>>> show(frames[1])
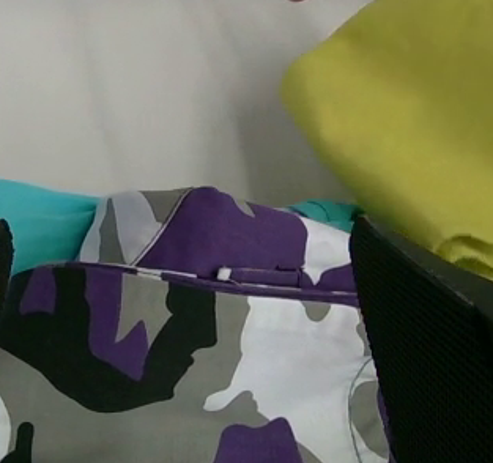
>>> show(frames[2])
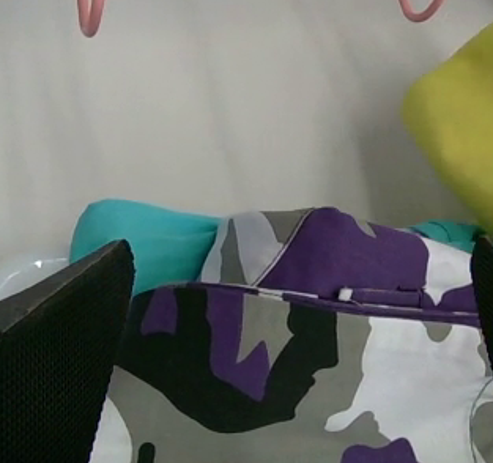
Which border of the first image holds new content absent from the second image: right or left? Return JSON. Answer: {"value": "right"}
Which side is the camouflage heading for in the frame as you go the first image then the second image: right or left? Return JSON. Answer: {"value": "right"}
